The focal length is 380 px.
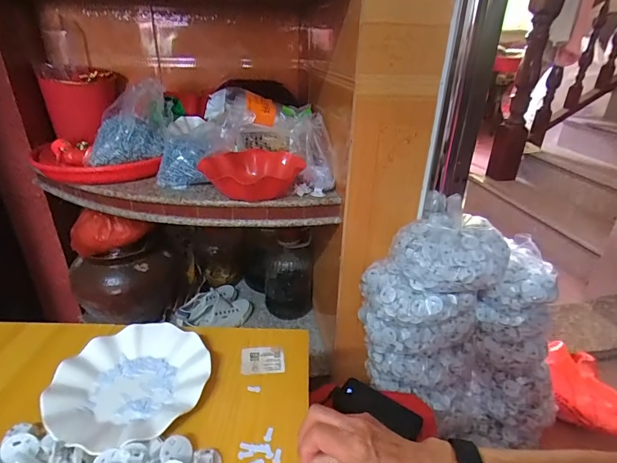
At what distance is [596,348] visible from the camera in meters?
1.227

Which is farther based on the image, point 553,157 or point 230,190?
point 553,157

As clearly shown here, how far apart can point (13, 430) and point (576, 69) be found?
2493 mm

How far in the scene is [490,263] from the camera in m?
0.707

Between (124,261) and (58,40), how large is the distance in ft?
2.223

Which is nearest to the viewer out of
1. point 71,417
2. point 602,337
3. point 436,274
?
point 71,417

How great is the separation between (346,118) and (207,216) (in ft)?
1.371

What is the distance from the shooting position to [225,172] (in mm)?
868

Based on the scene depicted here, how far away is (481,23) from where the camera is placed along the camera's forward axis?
70.4cm

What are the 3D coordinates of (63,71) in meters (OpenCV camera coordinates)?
(-0.702, -0.459, 1.080)

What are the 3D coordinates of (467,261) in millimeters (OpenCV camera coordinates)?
(295, 56, 700)

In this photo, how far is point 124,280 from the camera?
107.3 centimetres

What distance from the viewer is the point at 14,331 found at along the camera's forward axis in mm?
568

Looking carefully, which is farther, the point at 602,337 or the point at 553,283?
the point at 602,337

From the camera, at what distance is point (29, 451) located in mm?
388

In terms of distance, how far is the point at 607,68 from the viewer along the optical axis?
1936 millimetres

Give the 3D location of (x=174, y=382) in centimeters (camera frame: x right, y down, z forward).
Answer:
(-17.1, 19.2, 48.1)

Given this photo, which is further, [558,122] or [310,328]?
[558,122]

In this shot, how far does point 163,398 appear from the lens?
0.460m

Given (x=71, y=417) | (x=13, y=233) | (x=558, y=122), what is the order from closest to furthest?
(x=71, y=417), (x=13, y=233), (x=558, y=122)

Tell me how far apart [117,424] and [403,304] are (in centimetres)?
51.1

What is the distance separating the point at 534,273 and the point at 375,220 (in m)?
0.360

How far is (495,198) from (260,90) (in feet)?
4.638
